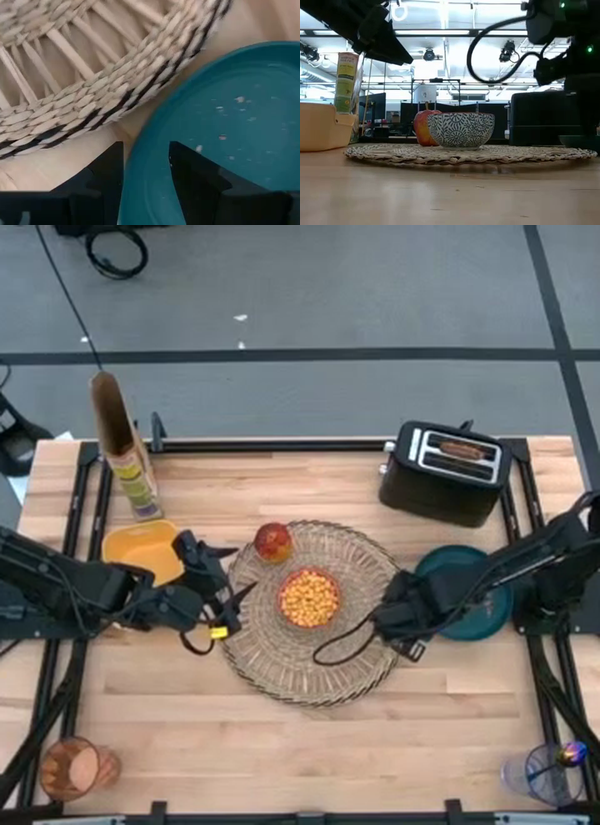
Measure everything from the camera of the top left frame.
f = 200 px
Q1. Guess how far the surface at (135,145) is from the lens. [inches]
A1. Roughly 5.4 in from the viewpoint.

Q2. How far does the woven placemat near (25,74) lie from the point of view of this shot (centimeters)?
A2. The woven placemat near (25,74) sits about 10.6 cm away.

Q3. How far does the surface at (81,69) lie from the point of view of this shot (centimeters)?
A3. Close to 11.4 cm.

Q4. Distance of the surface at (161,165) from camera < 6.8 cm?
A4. No.

